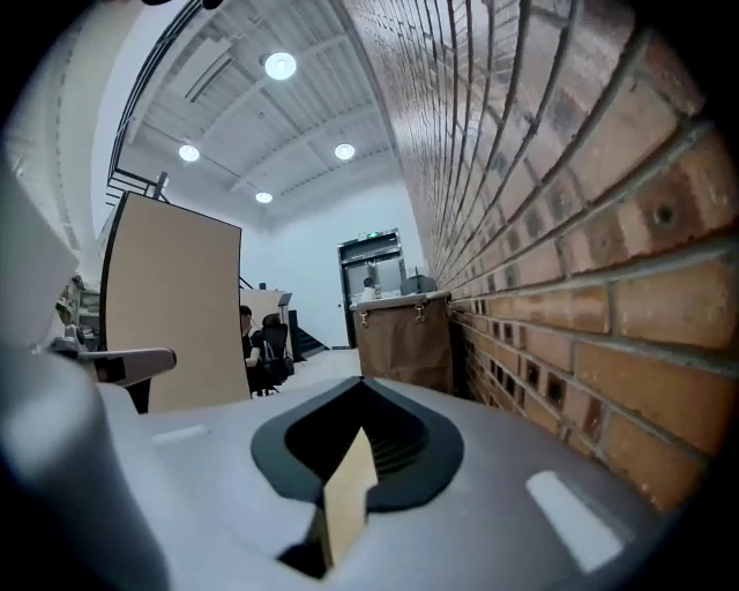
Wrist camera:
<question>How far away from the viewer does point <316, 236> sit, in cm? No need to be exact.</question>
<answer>521</answer>
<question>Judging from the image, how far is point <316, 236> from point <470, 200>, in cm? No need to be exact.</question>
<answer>537</answer>
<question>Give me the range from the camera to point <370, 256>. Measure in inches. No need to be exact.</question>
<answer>189</answer>
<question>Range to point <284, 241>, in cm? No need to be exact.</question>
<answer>557</answer>
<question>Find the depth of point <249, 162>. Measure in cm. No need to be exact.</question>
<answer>380</answer>
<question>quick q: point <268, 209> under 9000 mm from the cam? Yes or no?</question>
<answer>Yes</answer>
